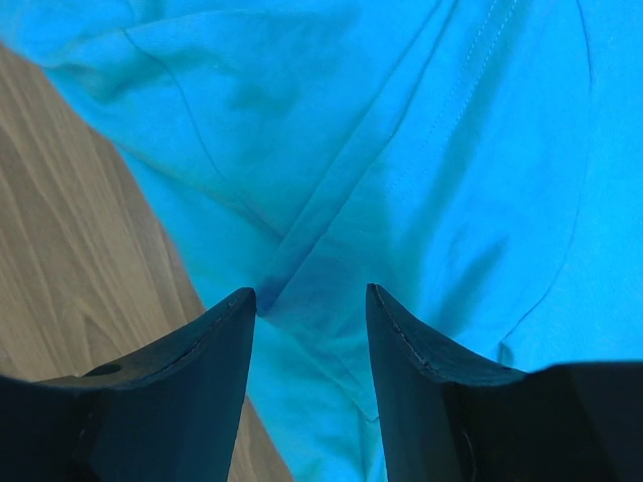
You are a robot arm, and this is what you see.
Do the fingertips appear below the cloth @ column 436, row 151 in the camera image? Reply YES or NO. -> YES.
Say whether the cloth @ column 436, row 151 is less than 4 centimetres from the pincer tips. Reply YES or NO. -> NO.
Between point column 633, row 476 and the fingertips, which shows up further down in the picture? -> Point column 633, row 476.
